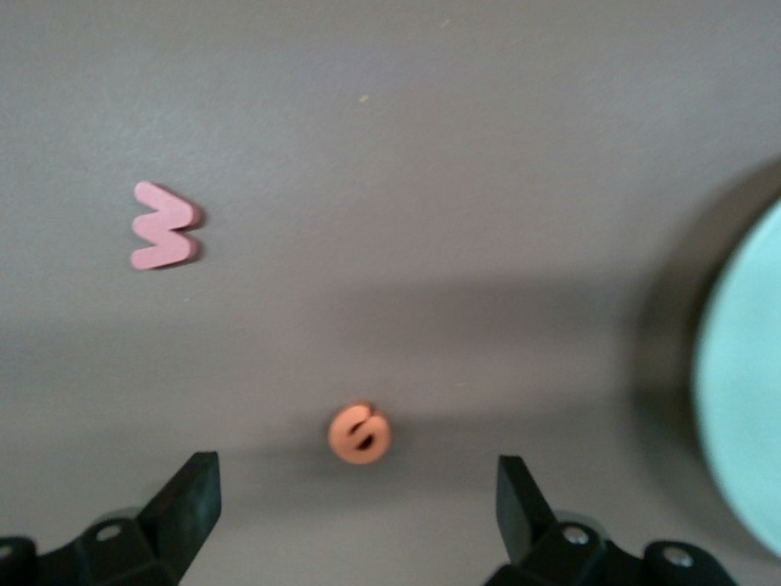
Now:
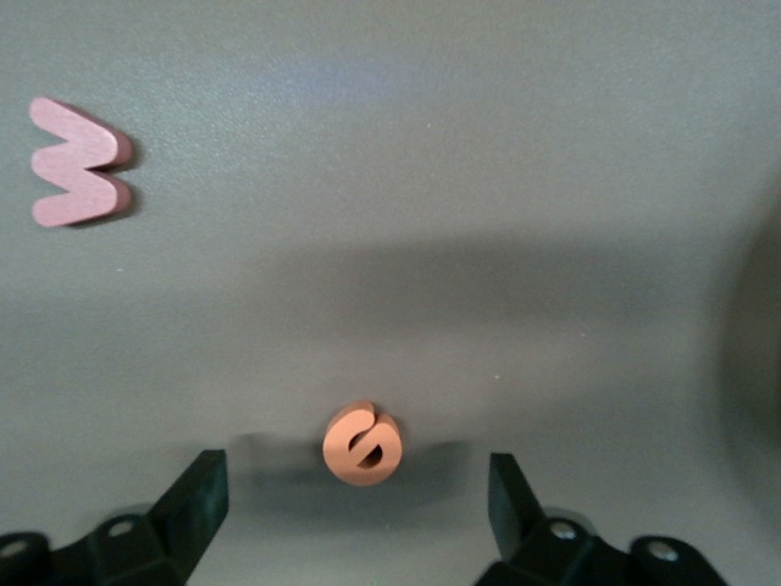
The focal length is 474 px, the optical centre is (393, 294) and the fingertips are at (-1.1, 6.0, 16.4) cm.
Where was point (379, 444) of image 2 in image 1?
[372, 432]
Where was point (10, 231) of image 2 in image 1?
[111, 271]
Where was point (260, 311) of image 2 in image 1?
[286, 332]
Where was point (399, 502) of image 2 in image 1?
[386, 477]
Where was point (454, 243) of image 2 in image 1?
[433, 284]
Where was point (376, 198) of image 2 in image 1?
[375, 251]
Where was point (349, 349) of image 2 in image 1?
[352, 361]
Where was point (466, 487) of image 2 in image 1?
[438, 466]
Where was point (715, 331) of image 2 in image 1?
[626, 351]
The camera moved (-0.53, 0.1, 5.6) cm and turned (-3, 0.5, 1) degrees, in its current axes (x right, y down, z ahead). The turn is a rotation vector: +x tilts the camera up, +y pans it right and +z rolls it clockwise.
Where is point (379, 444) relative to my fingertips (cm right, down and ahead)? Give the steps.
In image 1: (372, 432)
Lens distortion: small
Corrected for the turn = (372, 432) rotated by (3, -0.5, -1) degrees = (370, 406)
Parallax in y = 406 − 444 = -38 px
Pixels from centre = 406 − 294 = 112 px
Depth = (focal length × move down − pixels from centre × move ahead) / parallax = (474 × 0.1 − 112 × 5.6) / (-38) = (47.4 − 627.2) / (-38) = -579.8 / (-38) = 15.3 cm
Right of the camera = (x − centre x) × depth / focal length = (379 − 393) × 15.3 / 474 = -0.5 cm
Down from the camera = (y − centre y) × depth / focal length = (444 − 294) × 15.3 / 474 = 4.8 cm
From the fingertips = (right, down, depth) − fingertips = (-0.5, 4.8, 15.3) − (-1.1, 6.0, 16.4) = (0.6, -1.2, -1.1) cm
Would the fingertips close on that exact spot? maybe
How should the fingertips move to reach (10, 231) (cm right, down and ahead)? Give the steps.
In image 1: (111, 271)
Lens distortion: small
Corrected for the turn = (111, 271) rotated by (3, -0.5, -1) degrees = (104, 251)
Parallax in x = 104 − 10 = 94 px
Pixels from centre = 104 − 393 = -289 px
Depth = (focal length × move right − pixels from centre × move ahead) / parallax = (474 × (-0.53) − (-289) × 5.6) / 94 = (-251.22 − (-1618.4)) / 94 = 1367.18 / 94 = 14.5 cm
Right of the camera ≈ -11.9 cm
Down from the camera ≈ -2.0 cm
From the fingertips = (right, down, depth) − fingertips = (-11.9, -2.0, 14.5) − (-1.1, 6.0, 16.4) = (-10.8, -8.0, -1.9) cm
Would the fingertips close on that exact spot? no
